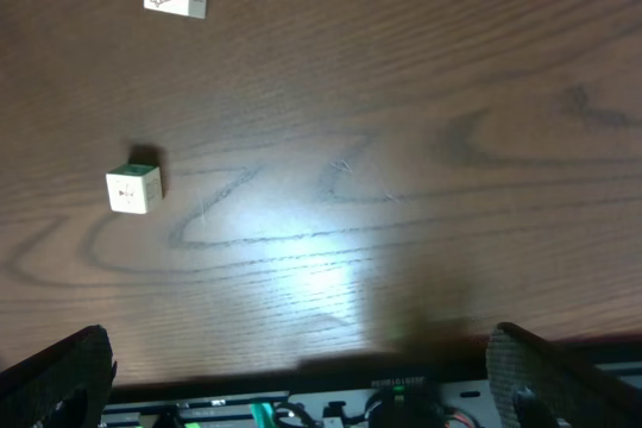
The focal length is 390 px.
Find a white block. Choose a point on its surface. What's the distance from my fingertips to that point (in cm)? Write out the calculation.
Where the fingertips would meet: at (292, 353), depth ~ 9.5 cm
White block: at (134, 184), depth ~ 28.8 cm
Ahead = object depth - fingertip depth = 28.8 - 9.5 = 19.3 cm
Right of the fingertips ~ -11.9 cm
Down from the fingertips ~ -5.5 cm
Straight-line distance = sqrt(ahead**2 + right**2 + down**2) = sqrt(19.3**2 + (-11.9)**2 + (-5.5)**2) = 23.3 cm
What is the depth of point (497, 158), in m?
0.263
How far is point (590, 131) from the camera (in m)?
0.246
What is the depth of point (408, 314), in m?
0.324
